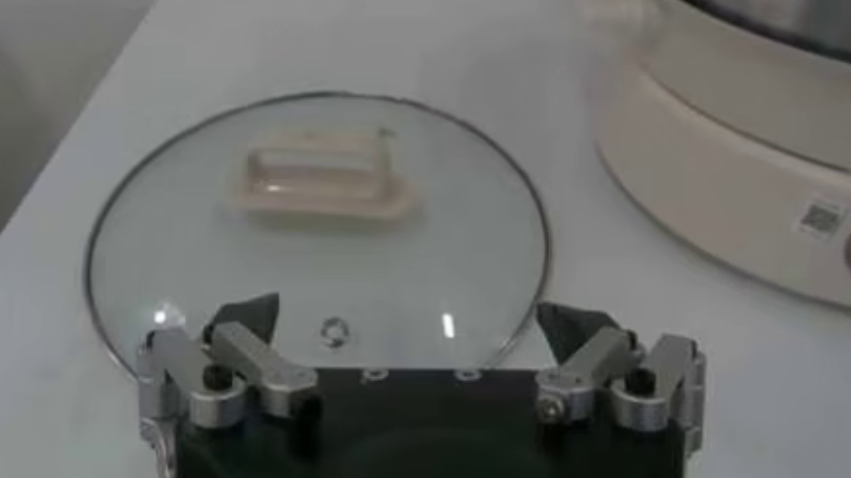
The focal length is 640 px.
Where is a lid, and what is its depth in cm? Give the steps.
Pixel: (319, 254)
Opposite edges: (91, 236), (548, 226)
Span in the image = √((548 - 91)² + (236 - 226)²) = 457 px
Physical span ≈ 28.6 cm
Distance from the camera = focal length · physical span / span in the image = 640 · 28.6 / 457 = 40.1 cm
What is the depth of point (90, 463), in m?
0.296
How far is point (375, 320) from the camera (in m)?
0.347
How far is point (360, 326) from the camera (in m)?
0.345
